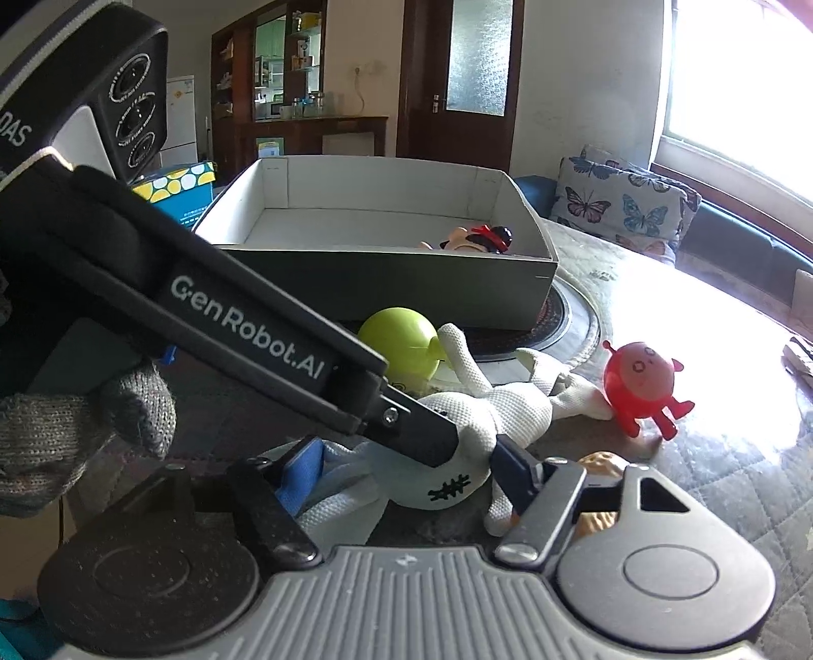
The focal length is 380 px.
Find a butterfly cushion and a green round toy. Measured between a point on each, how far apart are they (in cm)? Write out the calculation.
Butterfly cushion: at (630, 209), depth ≈ 130.1 cm
Green round toy: at (399, 333), depth ≈ 21.1 cm
Offset in the image plane ≈ 110.0 cm
Depth offset = 130.1 - 21.1 = 109.0 cm
Distance = √(offset in the image plane² + depth offset²) = √(110.0² + 109.0²) = 154.9 cm
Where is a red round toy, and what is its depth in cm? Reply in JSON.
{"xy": [639, 381], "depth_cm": 20.0}
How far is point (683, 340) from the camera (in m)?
0.315
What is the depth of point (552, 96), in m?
1.555
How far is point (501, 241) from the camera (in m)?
0.283
